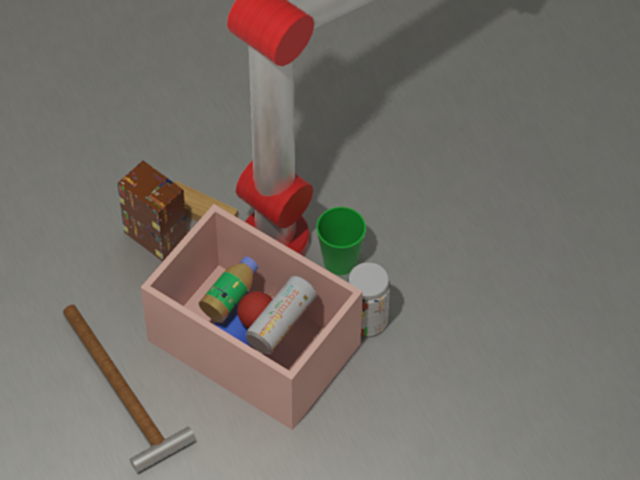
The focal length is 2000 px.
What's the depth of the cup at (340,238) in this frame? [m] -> 3.48 m
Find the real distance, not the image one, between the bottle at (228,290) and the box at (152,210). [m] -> 0.21 m
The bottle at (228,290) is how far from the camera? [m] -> 3.28 m
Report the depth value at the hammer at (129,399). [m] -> 3.31 m
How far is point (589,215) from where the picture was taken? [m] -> 3.54 m
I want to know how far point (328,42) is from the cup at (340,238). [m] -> 0.46 m
